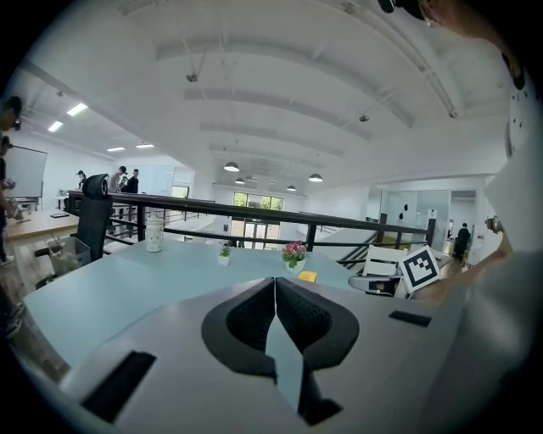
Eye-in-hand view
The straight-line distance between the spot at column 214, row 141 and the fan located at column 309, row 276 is 5.38 metres.
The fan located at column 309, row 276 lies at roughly 0.26 metres from the camera.
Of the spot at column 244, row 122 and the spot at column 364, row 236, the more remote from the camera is the spot at column 244, row 122.
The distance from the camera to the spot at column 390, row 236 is 3.06 metres.
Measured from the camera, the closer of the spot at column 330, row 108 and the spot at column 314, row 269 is the spot at column 314, row 269.
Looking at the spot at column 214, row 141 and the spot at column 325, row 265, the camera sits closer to the spot at column 325, row 265.
